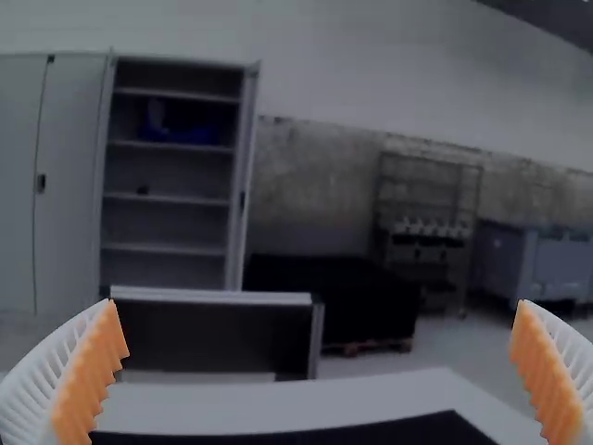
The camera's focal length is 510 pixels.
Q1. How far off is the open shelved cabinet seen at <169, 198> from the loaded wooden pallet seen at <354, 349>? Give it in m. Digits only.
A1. 1.71

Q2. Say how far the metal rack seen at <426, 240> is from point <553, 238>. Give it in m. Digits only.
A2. 1.24

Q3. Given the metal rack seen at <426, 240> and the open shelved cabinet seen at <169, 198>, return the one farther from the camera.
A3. metal rack

